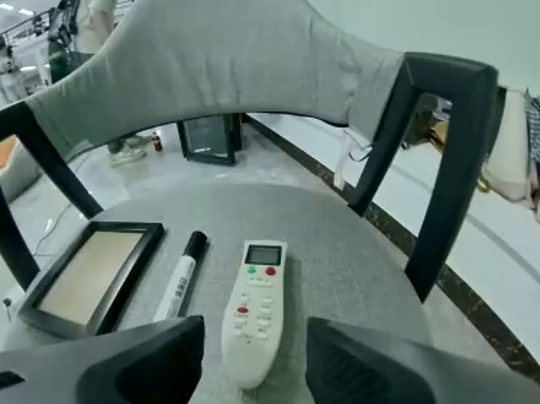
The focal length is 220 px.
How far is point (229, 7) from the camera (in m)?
0.285
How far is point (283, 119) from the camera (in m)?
1.363
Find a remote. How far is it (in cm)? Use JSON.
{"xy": [251, 332], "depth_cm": 13.6}
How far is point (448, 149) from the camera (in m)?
0.143
